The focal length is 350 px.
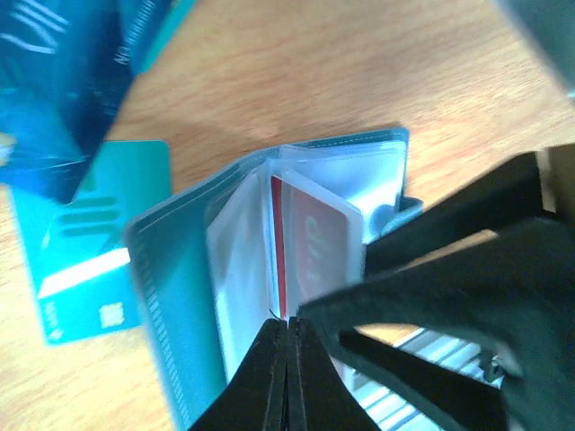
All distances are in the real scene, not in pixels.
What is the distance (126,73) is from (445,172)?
18.0 cm

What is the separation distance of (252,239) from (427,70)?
0.126 meters

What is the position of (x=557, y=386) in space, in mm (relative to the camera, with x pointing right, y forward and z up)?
(49, 63, -31)

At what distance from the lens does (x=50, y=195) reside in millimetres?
124

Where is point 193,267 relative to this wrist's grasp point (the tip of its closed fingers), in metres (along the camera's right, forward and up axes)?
(-0.028, 0.012, 0.017)

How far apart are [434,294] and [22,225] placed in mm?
136

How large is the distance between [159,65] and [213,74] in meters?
0.020

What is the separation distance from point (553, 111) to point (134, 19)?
10.39 inches

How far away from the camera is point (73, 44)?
111mm

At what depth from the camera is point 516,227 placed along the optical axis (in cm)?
7.4

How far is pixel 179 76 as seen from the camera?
129 millimetres

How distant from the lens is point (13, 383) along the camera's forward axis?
146 mm

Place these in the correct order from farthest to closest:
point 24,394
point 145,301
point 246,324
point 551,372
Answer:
point 24,394, point 246,324, point 145,301, point 551,372

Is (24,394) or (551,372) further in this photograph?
(24,394)

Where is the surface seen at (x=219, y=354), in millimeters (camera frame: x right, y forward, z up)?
(-23, 124, -50)

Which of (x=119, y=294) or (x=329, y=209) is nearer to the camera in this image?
(x=329, y=209)

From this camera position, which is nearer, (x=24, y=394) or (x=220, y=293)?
(x=220, y=293)

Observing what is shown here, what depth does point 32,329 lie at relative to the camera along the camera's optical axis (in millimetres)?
141

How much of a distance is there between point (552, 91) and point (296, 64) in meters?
0.190

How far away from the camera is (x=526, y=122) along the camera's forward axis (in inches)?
9.01

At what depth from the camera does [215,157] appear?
0.481ft

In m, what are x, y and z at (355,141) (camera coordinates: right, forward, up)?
(0.034, 0.172, 0.035)

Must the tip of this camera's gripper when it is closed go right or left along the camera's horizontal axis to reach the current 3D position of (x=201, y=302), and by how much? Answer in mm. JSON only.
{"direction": "left", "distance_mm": 27}

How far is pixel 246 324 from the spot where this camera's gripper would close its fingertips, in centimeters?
3.5

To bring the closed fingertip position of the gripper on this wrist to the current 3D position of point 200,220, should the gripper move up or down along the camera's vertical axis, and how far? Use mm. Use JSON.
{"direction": "up", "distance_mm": 31}

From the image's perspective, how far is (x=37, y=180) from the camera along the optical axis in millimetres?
121

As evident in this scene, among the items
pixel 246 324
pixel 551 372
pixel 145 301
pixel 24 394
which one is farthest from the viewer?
pixel 24 394
